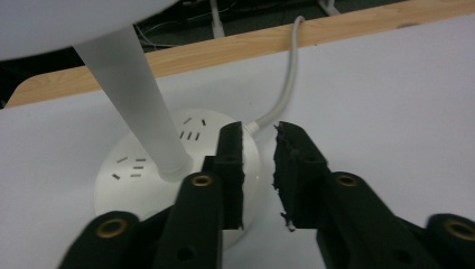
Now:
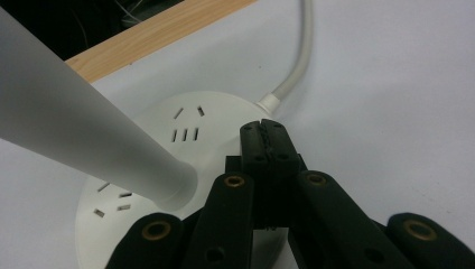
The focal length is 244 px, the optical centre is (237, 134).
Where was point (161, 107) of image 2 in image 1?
[175, 114]
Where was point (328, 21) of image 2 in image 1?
[305, 81]
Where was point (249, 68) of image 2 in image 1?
[242, 102]
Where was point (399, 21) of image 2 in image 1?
[351, 92]
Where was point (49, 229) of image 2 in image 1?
[59, 191]
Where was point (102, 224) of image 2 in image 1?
[117, 184]
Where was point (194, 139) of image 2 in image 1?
[195, 139]
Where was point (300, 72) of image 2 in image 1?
[278, 111]
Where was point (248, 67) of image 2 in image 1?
[242, 101]
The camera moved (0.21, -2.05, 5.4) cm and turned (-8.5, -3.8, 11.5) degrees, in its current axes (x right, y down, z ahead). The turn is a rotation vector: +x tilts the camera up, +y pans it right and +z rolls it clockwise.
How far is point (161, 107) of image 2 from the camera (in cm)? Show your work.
Same point in image 1: (175, 114)
Lens distortion: small
Corrected for the turn = (175, 114) rotated by (8.5, 3.8, -11.5) degrees = (184, 89)
Disparity in x = 184 - 161 = 23 px
Pixels from centre = 184 - 237 = -53 px
Depth = (focal length * move right - pixels from centre * move ahead) / disparity = (244 * 0.21 - (-53) * 5.4) / 23 = (51.24 - (-286.2)) / 23 = 337.44 / 23 = 14.7 cm
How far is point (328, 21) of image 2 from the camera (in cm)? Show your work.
Same point in image 1: (305, 81)
Lens distortion: small
Corrected for the turn = (305, 81) rotated by (8.5, 3.8, -11.5) degrees = (310, 25)
Disparity in x = 310 - 328 = -18 px
Pixels from centre = 310 - 237 = 73 px
Depth = (focal length * move right - pixels from centre * move ahead) / disparity = (244 * 0.21 - 73 * 5.4) / (-18) = (51.24 - 394.2) / (-18) = -342.96 / (-18) = 19.1 cm
